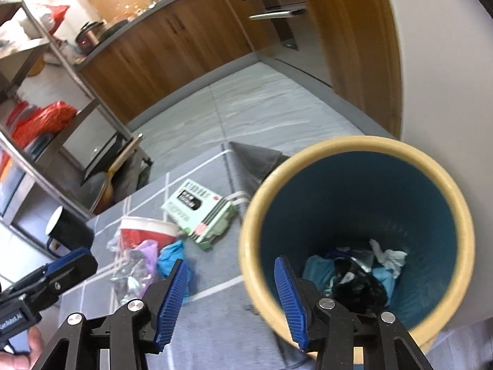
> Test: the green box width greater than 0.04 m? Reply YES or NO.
YES
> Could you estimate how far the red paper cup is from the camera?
Roughly 0.295 m from the viewpoint.
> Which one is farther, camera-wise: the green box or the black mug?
The black mug, by depth.
